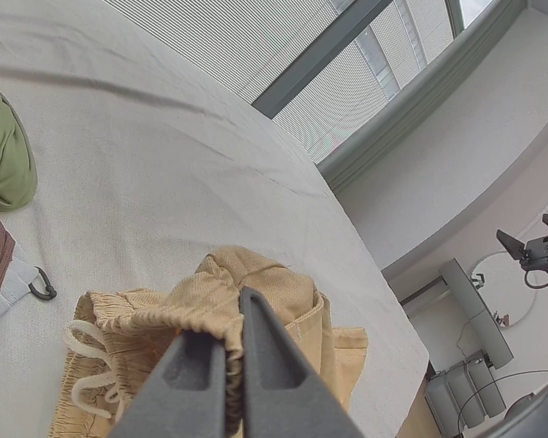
If you stretched a string from the spot at <190, 82> straight to the spot at <223, 69>, how long would it be?

about 51.1 cm

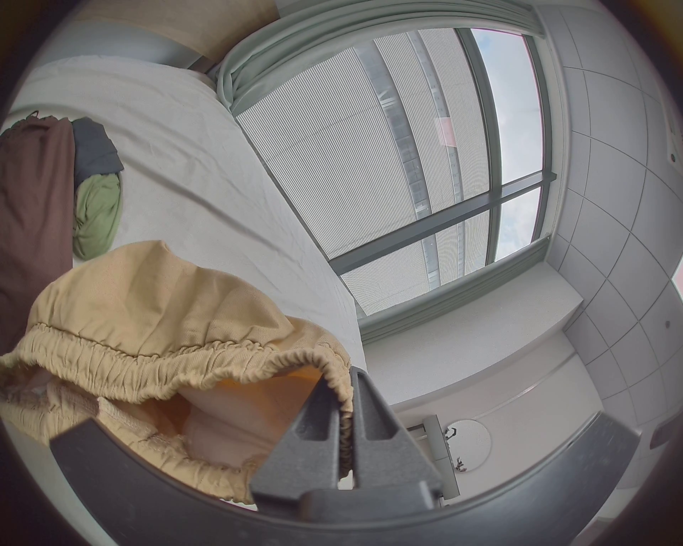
If you stretched a string from the spot at <268, 167> straight to the spot at <443, 378>, how long would it be?

about 233.3 cm

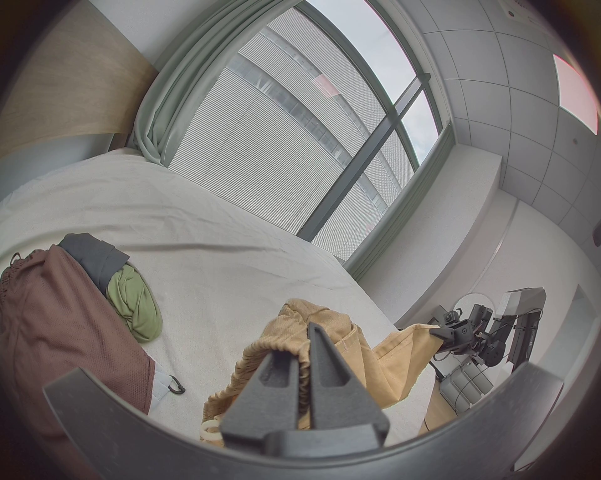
If you stretched a string from the spot at <300, 214> straight to the spot at <298, 115>, how long would it be?

about 85.3 cm

